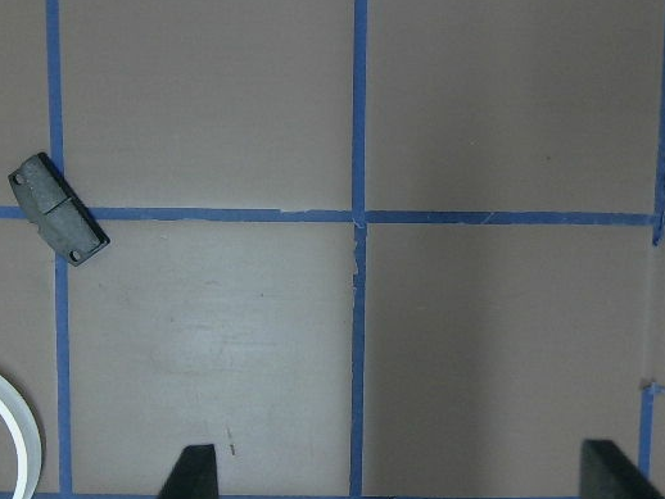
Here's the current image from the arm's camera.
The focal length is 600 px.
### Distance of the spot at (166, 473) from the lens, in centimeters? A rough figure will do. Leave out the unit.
50

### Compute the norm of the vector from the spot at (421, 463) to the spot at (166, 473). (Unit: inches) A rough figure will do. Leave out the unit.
8

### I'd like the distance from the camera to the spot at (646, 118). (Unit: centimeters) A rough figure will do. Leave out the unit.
47

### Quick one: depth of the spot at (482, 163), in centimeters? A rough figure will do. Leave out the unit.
47

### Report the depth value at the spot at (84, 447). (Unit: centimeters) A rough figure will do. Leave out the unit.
50

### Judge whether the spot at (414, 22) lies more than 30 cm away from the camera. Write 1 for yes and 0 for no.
1

